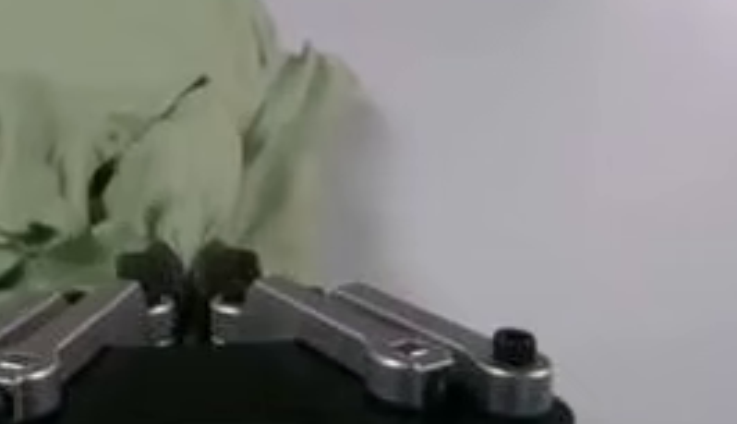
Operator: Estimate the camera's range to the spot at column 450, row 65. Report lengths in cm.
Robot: Roughly 44.3 cm.
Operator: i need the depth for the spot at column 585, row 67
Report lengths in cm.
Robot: Its depth is about 47.8 cm.
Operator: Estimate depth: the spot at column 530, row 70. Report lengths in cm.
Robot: Somewhere near 45.9 cm.
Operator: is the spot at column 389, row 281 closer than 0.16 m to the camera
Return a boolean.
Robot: false
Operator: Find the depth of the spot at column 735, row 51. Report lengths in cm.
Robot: 54.2 cm or so.
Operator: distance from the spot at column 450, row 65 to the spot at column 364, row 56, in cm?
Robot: My estimate is 4.2 cm.
